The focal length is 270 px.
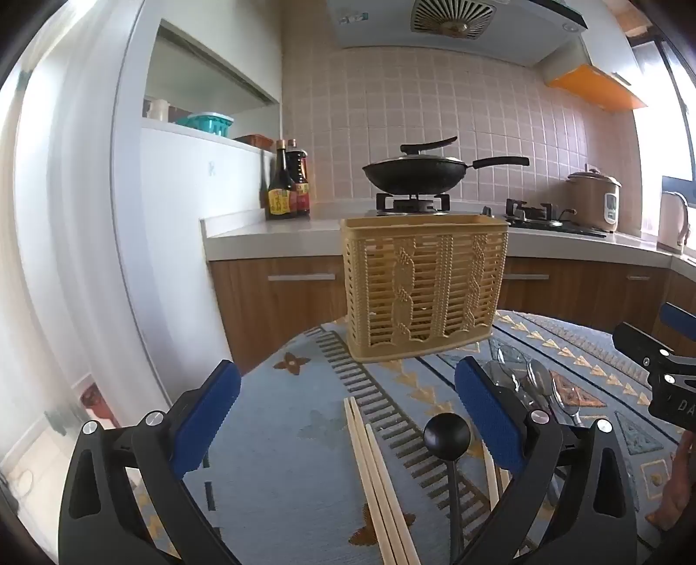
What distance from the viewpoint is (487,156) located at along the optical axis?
0.907 m

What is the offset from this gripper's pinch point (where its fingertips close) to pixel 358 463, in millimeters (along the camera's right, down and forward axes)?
(8, 94, 35)

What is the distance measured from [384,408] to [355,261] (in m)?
0.136

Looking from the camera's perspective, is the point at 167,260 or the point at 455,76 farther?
the point at 455,76

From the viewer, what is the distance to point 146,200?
0.341 meters

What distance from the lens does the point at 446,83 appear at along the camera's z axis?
817 millimetres

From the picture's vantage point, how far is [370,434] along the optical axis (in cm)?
19.1

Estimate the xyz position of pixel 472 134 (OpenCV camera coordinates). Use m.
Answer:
(0.514, -0.633, 0.885)

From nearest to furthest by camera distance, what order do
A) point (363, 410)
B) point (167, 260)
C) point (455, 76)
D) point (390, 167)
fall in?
point (363, 410), point (167, 260), point (390, 167), point (455, 76)

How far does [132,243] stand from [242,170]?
464 millimetres

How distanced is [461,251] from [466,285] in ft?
0.128

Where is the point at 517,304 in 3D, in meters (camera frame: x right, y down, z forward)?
(0.384, 0.038, 0.517)

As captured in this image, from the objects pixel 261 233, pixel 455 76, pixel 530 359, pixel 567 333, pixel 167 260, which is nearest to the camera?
pixel 530 359

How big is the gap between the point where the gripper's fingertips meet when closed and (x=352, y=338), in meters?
0.170

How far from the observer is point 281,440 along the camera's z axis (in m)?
0.188

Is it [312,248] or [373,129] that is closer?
[312,248]

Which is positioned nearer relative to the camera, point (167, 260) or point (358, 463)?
point (358, 463)

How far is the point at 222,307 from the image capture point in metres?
0.587

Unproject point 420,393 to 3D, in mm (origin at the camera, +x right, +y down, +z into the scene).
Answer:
(69, 99, 231)

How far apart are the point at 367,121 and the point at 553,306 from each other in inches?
36.29

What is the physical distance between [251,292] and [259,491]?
0.468 metres

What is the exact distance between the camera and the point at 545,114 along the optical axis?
2.567ft

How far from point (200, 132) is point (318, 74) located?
2.327ft

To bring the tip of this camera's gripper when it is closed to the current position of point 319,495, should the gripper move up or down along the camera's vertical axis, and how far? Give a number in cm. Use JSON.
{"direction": "down", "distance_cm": 10.6}

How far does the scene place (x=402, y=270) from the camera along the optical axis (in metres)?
0.248

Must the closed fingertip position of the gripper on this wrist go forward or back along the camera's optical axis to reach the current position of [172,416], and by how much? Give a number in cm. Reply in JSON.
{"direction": "back", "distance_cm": 6.4}

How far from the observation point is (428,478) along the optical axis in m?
0.146
